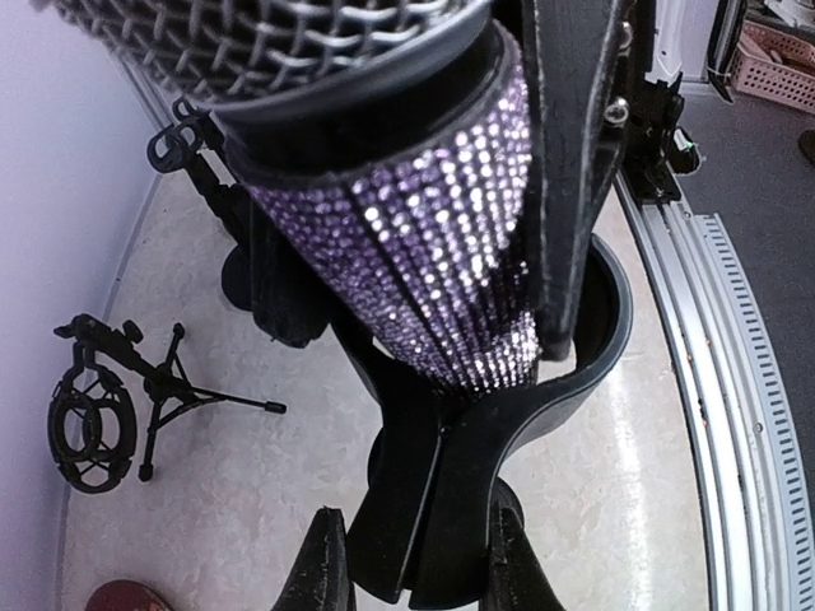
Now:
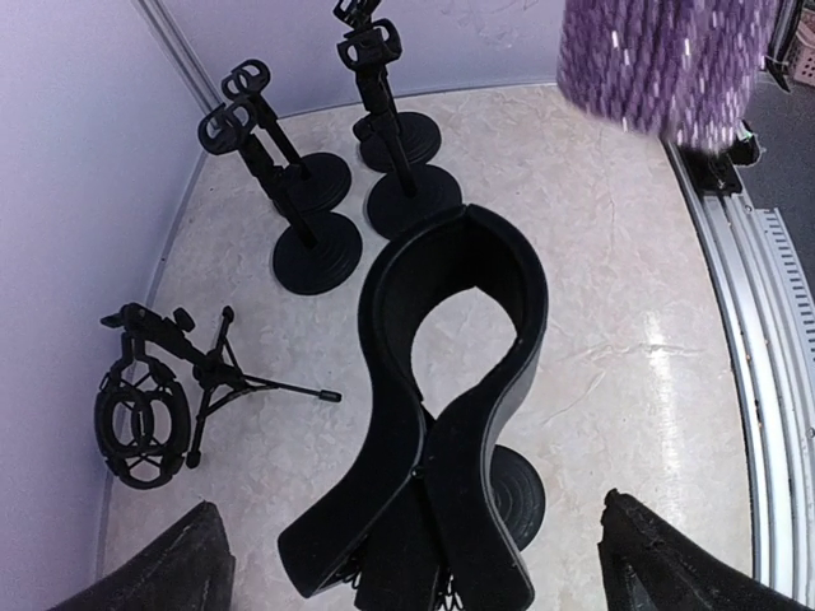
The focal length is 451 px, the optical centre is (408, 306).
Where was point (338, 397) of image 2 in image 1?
[283, 409]
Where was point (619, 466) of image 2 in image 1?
[561, 468]
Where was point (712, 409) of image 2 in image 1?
[654, 409]
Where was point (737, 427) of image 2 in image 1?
[681, 425]
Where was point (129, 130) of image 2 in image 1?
[86, 151]
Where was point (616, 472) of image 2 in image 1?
[559, 474]
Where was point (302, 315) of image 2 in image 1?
[248, 330]
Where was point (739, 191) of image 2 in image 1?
[677, 199]
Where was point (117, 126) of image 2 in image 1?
[75, 147]
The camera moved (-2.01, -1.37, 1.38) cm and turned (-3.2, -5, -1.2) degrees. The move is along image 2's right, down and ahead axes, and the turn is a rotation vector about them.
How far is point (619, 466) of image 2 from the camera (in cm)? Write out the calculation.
Match in image 1: (561, 468)
Lens distortion: too large to triangulate
Depth by eye ~ 35.6 cm
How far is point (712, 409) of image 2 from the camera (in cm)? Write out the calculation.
Match in image 1: (654, 409)
Lens distortion: too large to triangulate
Depth by eye ~ 35.6 cm
